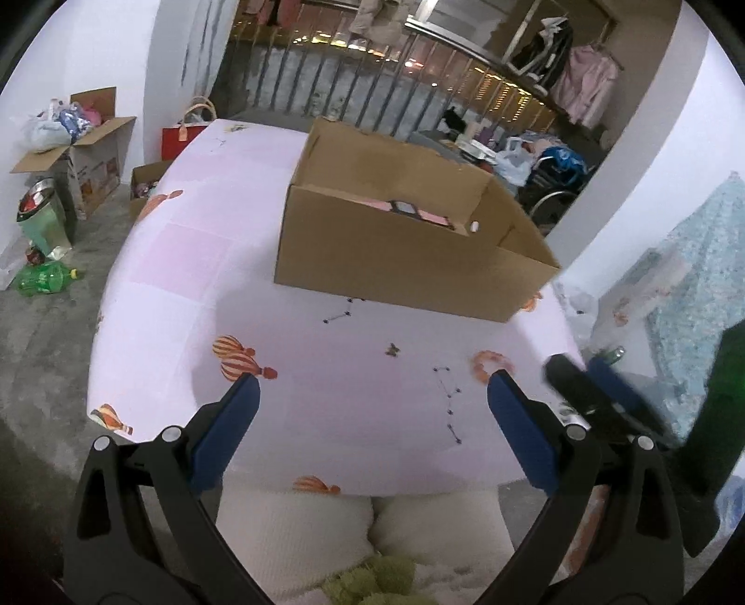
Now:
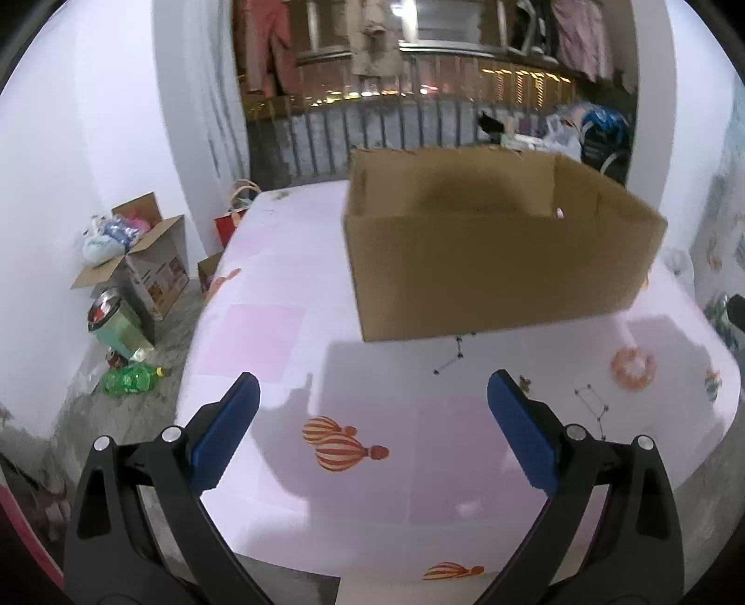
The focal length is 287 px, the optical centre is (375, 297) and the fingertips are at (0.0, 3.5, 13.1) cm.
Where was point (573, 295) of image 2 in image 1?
[458, 296]
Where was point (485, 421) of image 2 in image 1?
[356, 369]
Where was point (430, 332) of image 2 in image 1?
[329, 289]
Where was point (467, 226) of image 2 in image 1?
[384, 219]
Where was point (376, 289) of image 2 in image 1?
[298, 245]
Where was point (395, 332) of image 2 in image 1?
[301, 281]
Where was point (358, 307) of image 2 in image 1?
[278, 255]
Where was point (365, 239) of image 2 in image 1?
[303, 205]
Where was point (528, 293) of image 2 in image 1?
[418, 282]
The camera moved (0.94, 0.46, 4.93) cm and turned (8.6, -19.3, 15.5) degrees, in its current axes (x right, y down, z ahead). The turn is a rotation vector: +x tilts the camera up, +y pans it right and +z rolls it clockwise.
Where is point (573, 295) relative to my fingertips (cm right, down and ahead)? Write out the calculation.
In image 1: (458, 296)
Lens distortion: too large to triangulate
Depth by eye: about 20.5 cm
Right of the camera: about 17.1 cm
Down from the camera: about -0.2 cm
Offset = (right, down, depth) - fingertips = (17.1, -0.2, 20.5) - (0.0, 3.5, 13.1) = (17.1, -3.7, 7.4) cm
Between the fingers? no
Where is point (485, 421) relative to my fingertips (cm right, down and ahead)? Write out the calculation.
In image 1: (356, 369)
Lens distortion: too large to triangulate
Depth by eye: about 17.2 cm
Right of the camera: about 7.5 cm
Down from the camera: about 8.5 cm
Offset = (right, down, depth) - fingertips = (7.5, 8.5, 17.2) - (0.0, 3.5, 13.1) = (7.5, 5.0, 4.1) cm
Between the fingers? no
